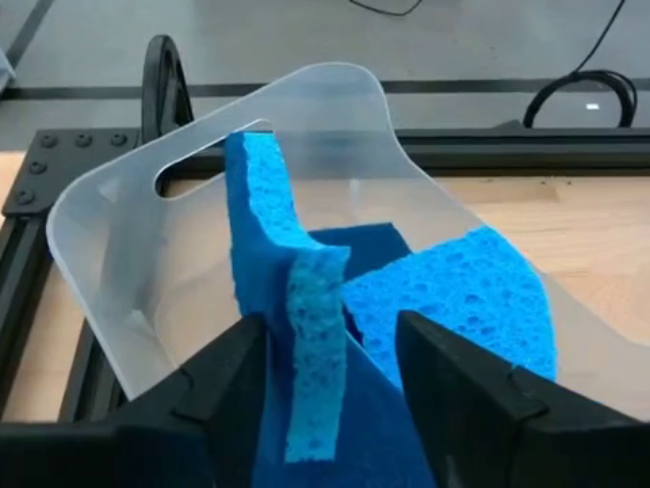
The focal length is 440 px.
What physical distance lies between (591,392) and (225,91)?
1537mm

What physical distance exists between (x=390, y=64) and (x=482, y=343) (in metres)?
1.642

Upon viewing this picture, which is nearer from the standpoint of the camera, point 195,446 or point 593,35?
point 195,446

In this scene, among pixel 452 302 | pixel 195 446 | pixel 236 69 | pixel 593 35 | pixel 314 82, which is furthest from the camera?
pixel 593 35

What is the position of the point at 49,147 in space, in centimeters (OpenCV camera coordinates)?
(-15.5, -5.5, 23.4)

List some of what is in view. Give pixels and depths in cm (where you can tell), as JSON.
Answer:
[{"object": "clear tub", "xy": [122, 258]}, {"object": "upright blue sponge", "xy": [305, 326], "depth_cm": 9.9}]

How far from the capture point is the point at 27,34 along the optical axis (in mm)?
1700

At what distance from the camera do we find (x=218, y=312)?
21.1 centimetres

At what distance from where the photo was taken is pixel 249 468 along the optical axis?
0.084m

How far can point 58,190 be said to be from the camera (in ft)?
0.713

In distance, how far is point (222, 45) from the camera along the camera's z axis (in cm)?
167.7

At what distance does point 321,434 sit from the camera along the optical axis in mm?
113

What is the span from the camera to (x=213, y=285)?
0.720 ft

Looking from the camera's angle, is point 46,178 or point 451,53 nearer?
point 46,178

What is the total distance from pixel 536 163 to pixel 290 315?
0.214 meters

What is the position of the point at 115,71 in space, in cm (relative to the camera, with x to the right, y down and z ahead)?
(-78.4, -64.7, 158.1)

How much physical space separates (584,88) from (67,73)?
184.6cm

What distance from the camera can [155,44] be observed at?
0.244 metres
